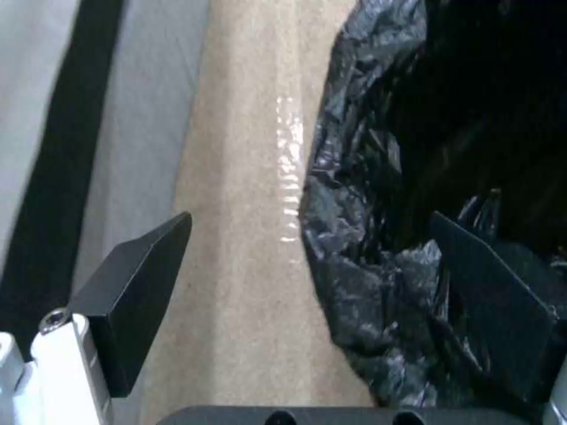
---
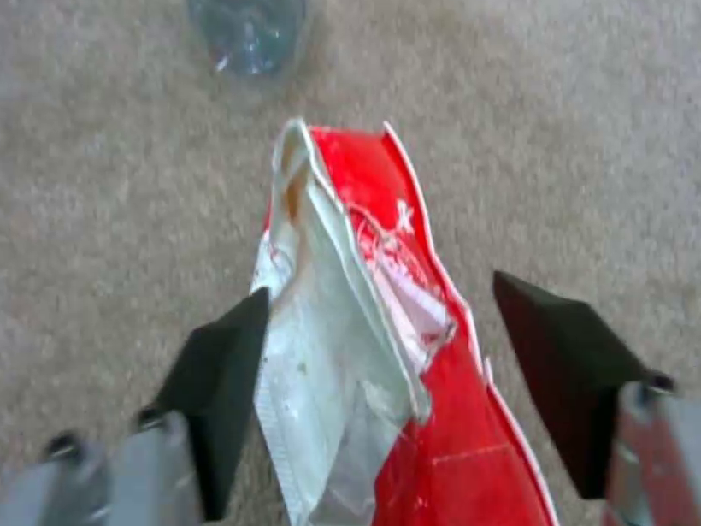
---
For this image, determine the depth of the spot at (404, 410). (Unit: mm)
109
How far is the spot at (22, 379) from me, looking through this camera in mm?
149
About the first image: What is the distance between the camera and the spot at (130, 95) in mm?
365
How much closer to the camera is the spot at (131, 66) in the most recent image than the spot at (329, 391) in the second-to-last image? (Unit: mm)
125
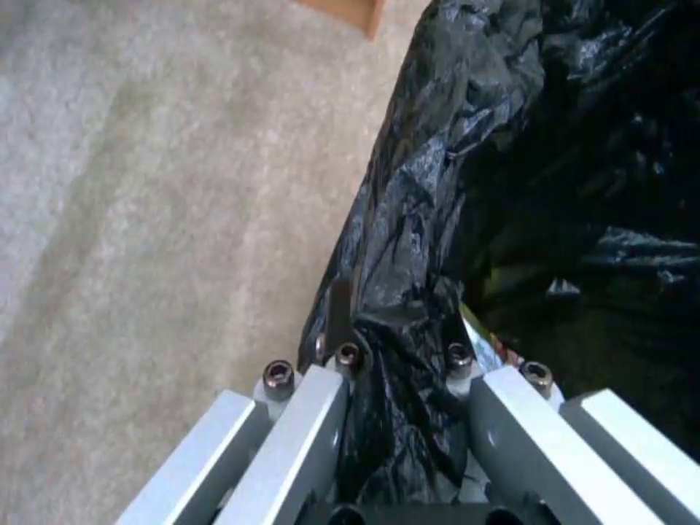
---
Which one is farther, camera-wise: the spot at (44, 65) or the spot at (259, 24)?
spot at (259, 24)
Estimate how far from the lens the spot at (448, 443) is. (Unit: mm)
91
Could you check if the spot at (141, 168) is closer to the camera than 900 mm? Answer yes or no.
Yes.
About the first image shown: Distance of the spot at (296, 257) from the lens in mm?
406
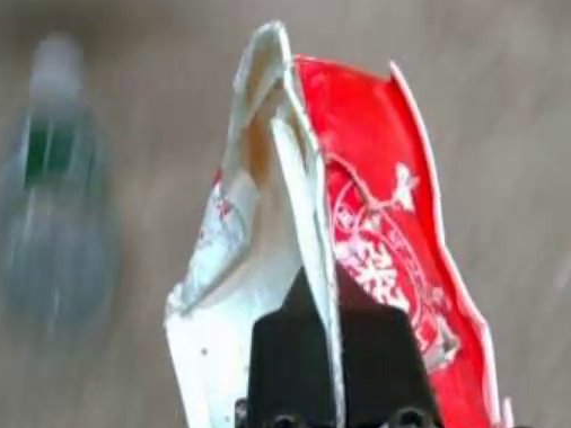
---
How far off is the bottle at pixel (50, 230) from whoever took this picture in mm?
257
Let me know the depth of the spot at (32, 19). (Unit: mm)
429
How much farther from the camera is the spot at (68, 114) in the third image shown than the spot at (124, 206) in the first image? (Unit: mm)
60
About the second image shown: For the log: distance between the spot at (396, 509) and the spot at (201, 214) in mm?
128
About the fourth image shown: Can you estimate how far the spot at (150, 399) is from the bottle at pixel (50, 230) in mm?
76
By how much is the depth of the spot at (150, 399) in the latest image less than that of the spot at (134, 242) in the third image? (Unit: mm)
131
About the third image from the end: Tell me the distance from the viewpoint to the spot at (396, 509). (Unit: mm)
114
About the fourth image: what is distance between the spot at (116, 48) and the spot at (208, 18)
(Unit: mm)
87
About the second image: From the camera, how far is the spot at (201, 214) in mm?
189
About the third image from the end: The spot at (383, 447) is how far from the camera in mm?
111
